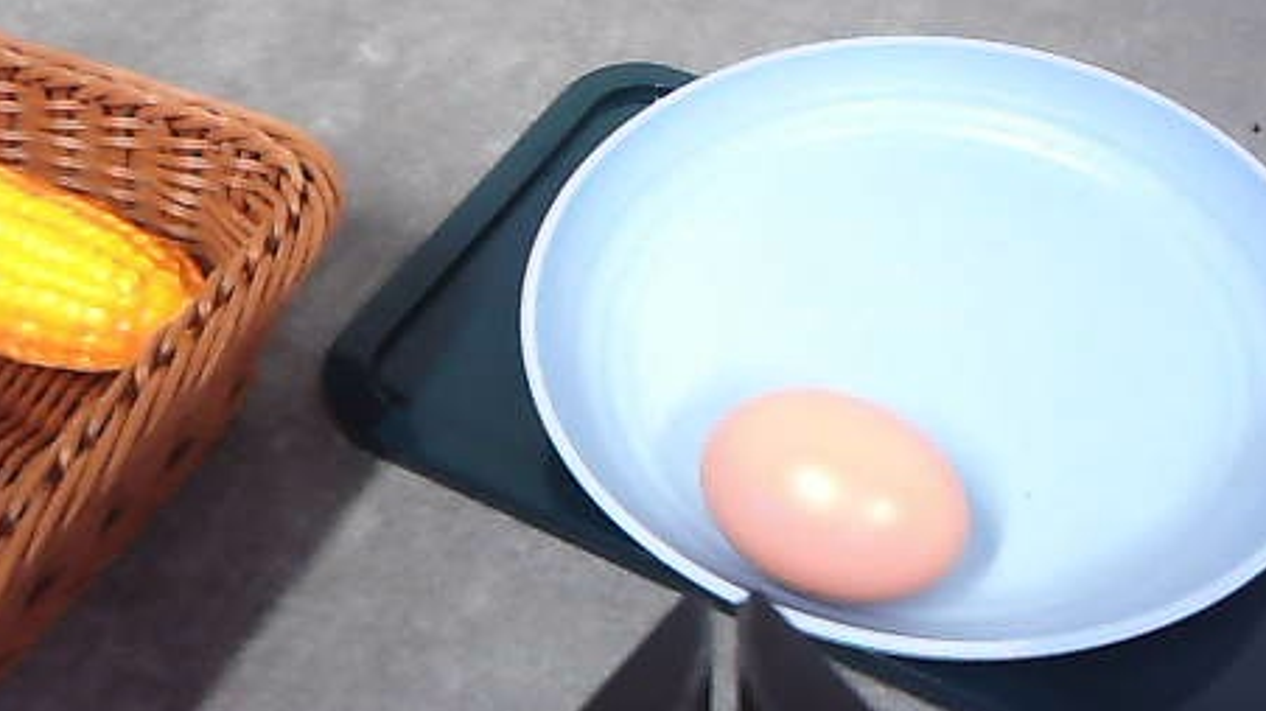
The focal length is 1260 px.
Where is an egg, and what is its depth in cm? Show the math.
Position in the image: (827, 491)
Opposite edges: (703, 452), (963, 539)
Apparent span = √((963 - 703)² + (539 - 452)²) = 274 px
True span ≈ 5.7 cm
Depth = focal length × true span / apparent span = 1260 × 5.7 / 274 = 26.2 cm
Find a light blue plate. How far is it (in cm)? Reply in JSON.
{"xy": [984, 239], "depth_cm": 34.7}
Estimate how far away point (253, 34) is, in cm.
43.7
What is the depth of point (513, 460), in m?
0.308
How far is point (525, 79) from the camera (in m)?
0.416
